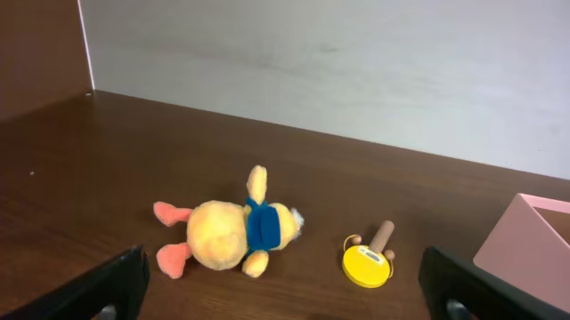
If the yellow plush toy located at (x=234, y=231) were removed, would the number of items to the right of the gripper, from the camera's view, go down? no
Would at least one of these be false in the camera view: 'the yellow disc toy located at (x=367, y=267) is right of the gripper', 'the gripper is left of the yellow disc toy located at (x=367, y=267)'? no
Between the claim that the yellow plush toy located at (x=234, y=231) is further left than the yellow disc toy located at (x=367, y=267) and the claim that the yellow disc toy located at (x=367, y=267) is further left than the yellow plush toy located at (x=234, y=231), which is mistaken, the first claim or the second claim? the second claim
